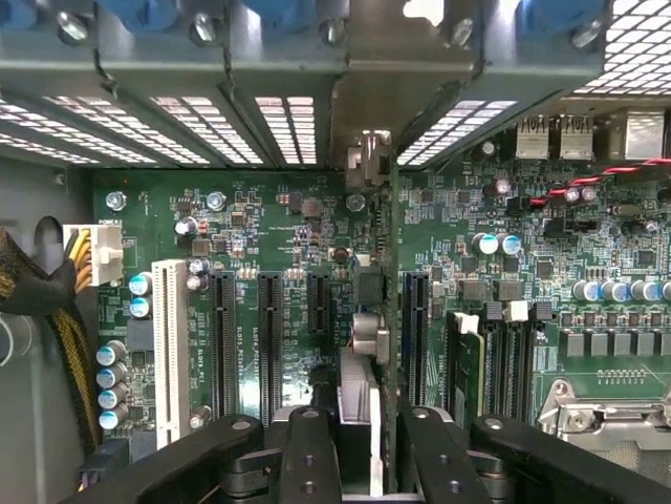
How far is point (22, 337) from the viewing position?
0.13 metres

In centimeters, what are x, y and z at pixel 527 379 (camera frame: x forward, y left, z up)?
(17.7, -8.4, -5.3)

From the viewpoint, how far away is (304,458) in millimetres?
84

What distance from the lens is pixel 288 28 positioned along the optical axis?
6.3cm

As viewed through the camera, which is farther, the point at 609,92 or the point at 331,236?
the point at 331,236

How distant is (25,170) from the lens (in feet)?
0.46

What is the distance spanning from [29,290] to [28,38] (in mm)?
75

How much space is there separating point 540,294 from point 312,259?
0.10m

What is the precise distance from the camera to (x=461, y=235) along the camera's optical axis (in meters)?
0.18

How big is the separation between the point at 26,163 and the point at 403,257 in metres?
0.14

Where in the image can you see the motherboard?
(284, 226)

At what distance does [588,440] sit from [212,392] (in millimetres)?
165

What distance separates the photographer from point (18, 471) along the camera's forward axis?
0.14m

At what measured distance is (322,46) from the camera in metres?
0.07

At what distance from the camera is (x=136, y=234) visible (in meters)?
0.17

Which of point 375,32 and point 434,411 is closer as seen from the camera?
point 375,32

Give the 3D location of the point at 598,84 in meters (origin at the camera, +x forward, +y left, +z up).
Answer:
(0.129, -0.083, 0.055)

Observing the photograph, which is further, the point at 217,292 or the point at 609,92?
the point at 217,292

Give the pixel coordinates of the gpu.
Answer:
(384, 263)
